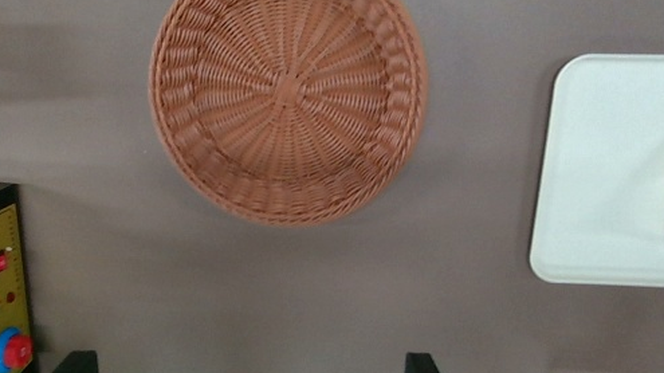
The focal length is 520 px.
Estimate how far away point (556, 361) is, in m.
0.663
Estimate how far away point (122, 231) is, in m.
0.671
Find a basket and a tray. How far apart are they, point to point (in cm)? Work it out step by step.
Basket: at (289, 89), depth ≈ 58.4 cm
Tray: at (623, 109), depth ≈ 56.9 cm
Gap in the image plane ≈ 36.9 cm
Depth gap = 58.4 - 56.9 = 1.5 cm
Distance = √(gap in the image plane² + depth gap²) = √(36.9² + 1.5²) = 36.9 cm
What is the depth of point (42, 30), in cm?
60.9
